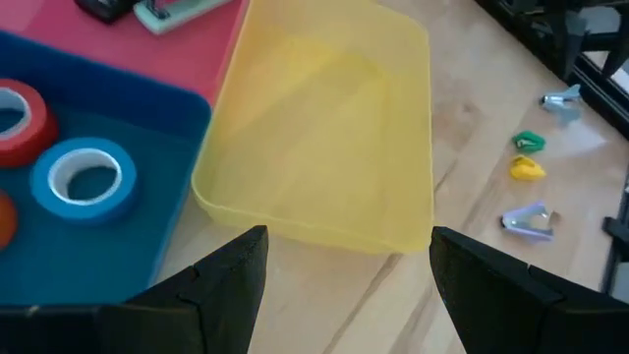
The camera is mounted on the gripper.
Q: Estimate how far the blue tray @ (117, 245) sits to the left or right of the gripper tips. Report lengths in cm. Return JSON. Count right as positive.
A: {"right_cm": -16.0}
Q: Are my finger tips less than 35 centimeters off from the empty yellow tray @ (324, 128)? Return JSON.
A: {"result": true}
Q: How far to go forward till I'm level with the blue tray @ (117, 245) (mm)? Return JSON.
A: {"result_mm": 109}
